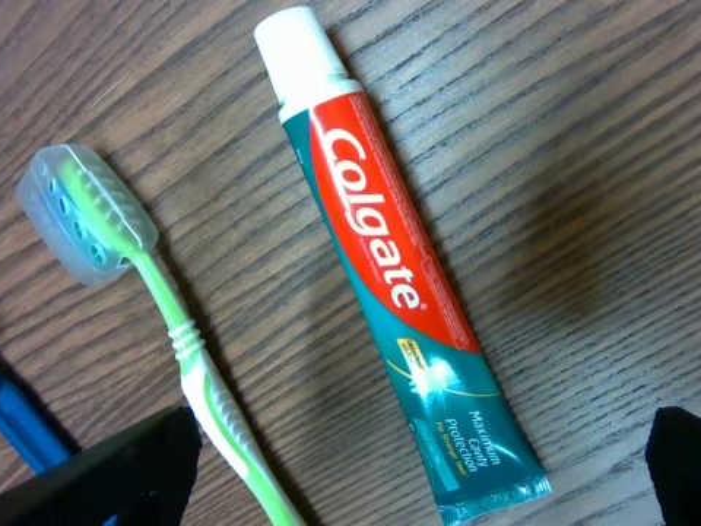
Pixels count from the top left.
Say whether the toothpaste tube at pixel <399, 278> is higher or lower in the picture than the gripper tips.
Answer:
Higher
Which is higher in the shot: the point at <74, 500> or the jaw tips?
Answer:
The jaw tips
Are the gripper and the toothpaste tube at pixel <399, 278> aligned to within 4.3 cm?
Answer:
Yes
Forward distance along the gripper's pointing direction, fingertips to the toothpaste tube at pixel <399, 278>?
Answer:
3 cm
